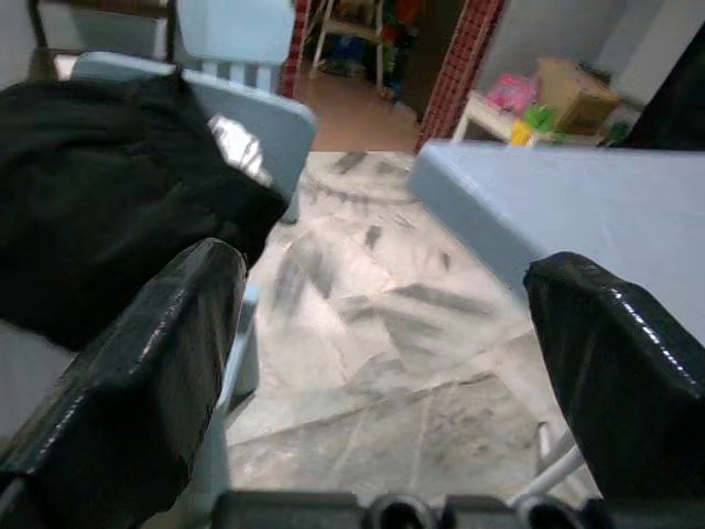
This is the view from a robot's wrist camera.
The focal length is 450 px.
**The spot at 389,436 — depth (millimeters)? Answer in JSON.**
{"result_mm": 988}

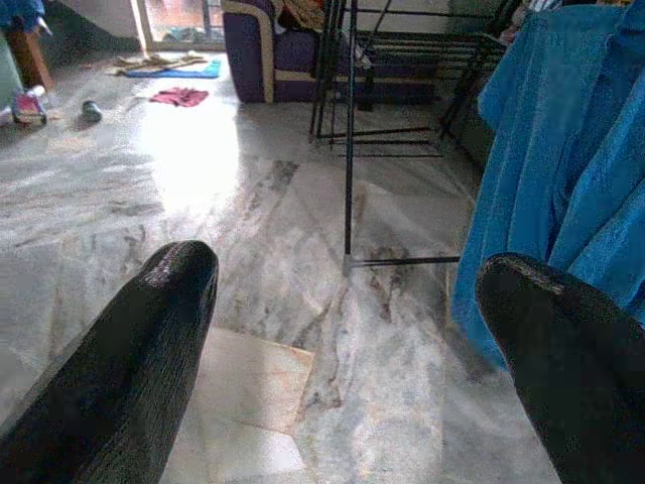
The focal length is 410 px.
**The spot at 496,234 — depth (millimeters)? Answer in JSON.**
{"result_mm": 814}

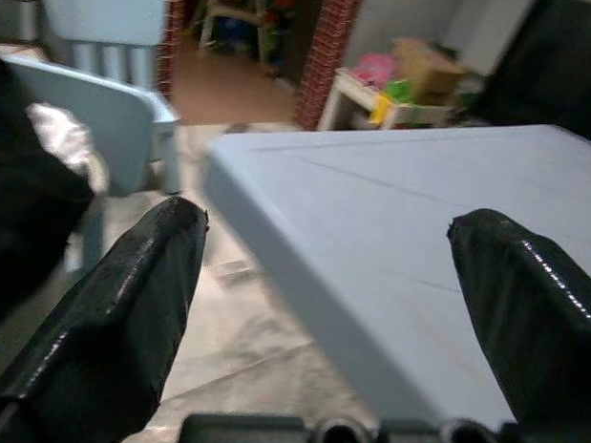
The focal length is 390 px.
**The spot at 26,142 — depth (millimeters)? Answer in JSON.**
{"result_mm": 434}

